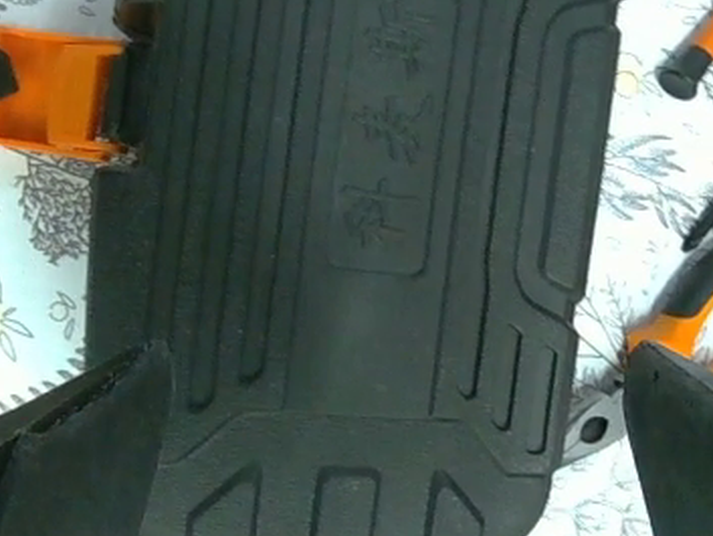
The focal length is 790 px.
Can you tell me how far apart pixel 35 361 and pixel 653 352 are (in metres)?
0.202

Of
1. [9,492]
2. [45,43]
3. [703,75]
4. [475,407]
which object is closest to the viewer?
[9,492]

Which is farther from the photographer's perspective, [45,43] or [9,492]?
[45,43]

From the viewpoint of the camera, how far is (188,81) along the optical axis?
7.88 inches

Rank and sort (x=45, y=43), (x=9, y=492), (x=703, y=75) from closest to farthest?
(x=9, y=492)
(x=45, y=43)
(x=703, y=75)

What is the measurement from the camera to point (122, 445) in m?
0.128

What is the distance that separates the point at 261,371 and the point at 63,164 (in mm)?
105

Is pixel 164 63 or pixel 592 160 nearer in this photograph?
pixel 164 63

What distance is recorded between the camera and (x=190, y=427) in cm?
20.5

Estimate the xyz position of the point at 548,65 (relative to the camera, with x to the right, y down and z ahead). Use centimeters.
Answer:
(5.4, -5.7, 22.0)

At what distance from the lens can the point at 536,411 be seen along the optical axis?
0.225 meters

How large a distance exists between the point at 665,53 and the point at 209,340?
0.695 feet

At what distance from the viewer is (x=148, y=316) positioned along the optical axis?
201 mm

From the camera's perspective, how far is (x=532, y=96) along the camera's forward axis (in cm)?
22.1

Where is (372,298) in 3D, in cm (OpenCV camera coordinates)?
(0.5, 0.8, 21.4)

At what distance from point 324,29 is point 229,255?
0.210 ft

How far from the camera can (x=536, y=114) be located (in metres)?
0.221

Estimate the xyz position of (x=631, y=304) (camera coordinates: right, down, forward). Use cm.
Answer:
(10.8, 1.4, 30.6)

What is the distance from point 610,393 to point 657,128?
10.5 cm

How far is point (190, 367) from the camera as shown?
0.670 ft

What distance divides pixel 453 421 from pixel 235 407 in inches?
2.37

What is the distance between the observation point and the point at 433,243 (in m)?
0.217

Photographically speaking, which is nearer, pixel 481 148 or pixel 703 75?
pixel 481 148
